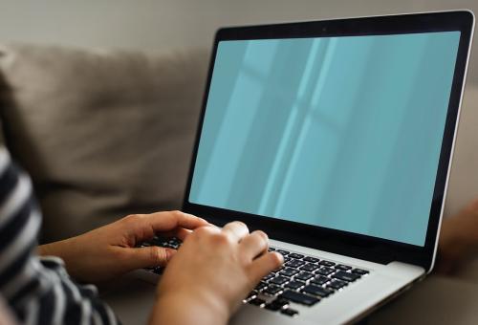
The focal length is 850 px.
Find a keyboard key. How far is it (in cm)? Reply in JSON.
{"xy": [299, 297], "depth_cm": 78.6}
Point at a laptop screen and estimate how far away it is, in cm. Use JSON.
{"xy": [328, 131], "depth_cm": 96.7}
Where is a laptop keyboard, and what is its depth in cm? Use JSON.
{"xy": [290, 279], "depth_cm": 83.4}
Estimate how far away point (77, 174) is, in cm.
112.9
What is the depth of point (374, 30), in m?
0.946
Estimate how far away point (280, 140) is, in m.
1.012
